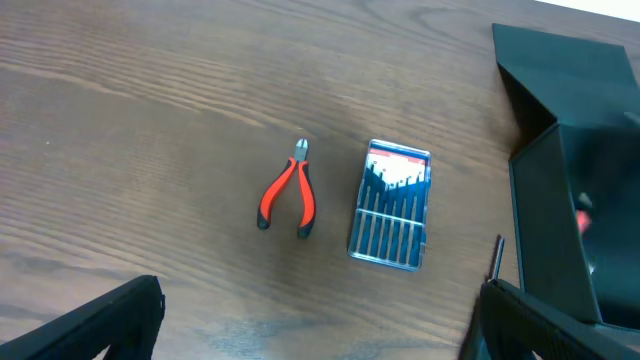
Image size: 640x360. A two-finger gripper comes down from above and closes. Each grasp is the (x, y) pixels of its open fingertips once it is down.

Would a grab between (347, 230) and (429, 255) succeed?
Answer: No

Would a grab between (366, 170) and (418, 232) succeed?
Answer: No

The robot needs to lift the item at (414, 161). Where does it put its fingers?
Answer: [[349, 191], [432, 212]]

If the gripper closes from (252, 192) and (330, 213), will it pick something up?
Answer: Yes

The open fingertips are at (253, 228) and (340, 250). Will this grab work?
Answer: No

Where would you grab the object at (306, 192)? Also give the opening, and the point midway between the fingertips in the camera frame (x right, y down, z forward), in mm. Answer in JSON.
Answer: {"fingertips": [[253, 190], [330, 210]], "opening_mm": 82, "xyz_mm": [-31, 20, 334]}

